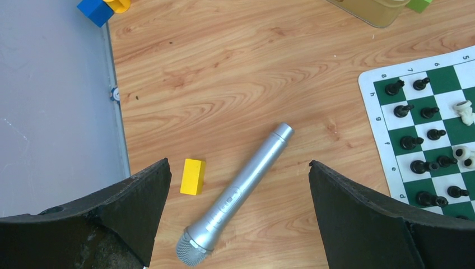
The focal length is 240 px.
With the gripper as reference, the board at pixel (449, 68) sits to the right.
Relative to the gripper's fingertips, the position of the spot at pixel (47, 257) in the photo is lower.
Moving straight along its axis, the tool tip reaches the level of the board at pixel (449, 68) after 8.3 in.
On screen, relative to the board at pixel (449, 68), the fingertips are lower.
